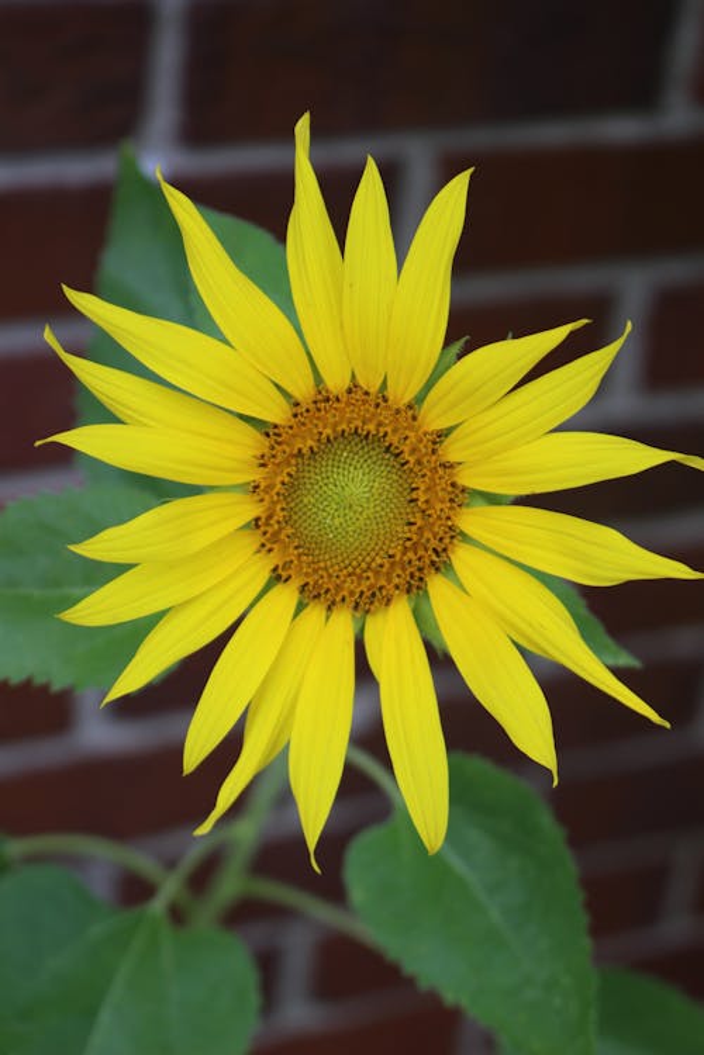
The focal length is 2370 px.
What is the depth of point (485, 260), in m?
0.80
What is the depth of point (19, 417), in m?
0.77
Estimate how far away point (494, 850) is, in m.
0.60
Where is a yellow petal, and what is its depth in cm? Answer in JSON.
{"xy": [317, 269], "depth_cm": 51.0}
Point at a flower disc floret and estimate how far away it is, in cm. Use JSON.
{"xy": [356, 500], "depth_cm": 55.5}
